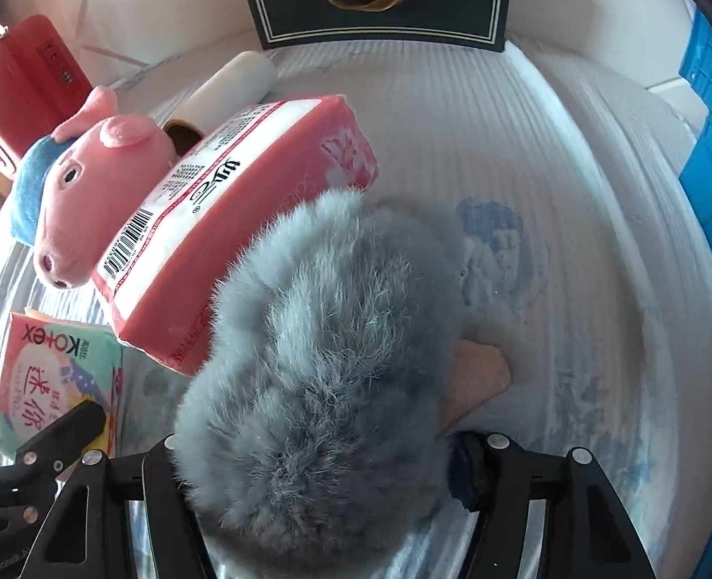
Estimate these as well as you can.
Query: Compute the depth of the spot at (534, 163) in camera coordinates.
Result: ~172 mm
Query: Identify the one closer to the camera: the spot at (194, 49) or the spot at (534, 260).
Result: The spot at (534, 260)
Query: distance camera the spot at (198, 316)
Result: ~92 mm
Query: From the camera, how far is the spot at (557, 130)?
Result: ~187 mm
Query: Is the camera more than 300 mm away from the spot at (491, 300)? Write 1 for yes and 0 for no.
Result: 0
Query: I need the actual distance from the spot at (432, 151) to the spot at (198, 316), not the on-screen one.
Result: ~170 mm
